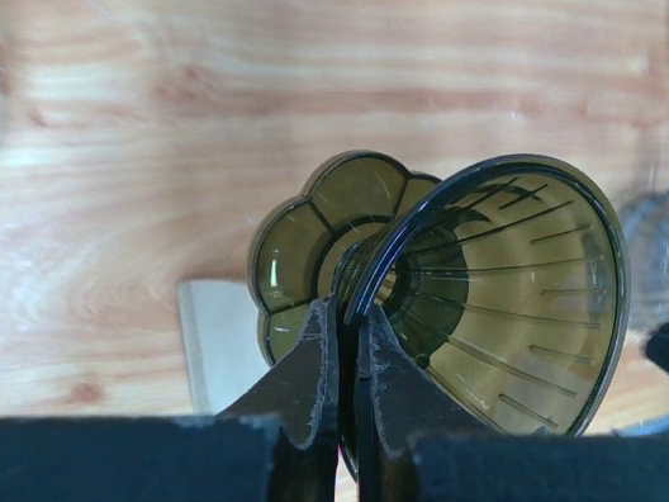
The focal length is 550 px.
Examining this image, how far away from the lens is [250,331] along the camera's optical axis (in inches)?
12.30

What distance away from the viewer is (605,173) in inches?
15.99

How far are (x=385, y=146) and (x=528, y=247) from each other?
173mm

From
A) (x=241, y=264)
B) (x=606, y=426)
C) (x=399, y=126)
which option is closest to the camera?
(x=241, y=264)

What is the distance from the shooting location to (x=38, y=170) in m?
0.272

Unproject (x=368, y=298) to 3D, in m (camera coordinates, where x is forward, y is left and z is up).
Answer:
(0.125, -0.008, -0.011)

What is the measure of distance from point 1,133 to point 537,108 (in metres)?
0.324

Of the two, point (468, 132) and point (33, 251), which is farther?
point (468, 132)

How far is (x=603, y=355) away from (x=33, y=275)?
0.259m

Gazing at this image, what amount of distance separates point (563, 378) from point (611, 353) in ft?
0.058

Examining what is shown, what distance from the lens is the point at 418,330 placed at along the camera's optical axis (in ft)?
0.651

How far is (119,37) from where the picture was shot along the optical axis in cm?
27.9

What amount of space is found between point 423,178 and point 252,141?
0.142 meters

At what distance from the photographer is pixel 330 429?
0.224 feet

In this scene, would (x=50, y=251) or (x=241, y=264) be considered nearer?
(x=50, y=251)

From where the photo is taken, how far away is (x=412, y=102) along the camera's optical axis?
13.44 inches

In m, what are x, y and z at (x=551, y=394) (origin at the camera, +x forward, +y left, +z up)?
(0.179, -0.072, -0.048)

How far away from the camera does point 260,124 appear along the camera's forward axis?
309 mm

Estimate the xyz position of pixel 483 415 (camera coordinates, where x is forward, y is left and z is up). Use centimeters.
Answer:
(18.7, -5.2, -5.7)

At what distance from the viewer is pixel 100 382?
29.4 centimetres

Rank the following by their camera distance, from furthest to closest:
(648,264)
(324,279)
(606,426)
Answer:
1. (606,426)
2. (648,264)
3. (324,279)

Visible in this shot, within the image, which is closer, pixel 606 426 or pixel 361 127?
pixel 361 127

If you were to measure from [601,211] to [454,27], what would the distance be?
0.227 m
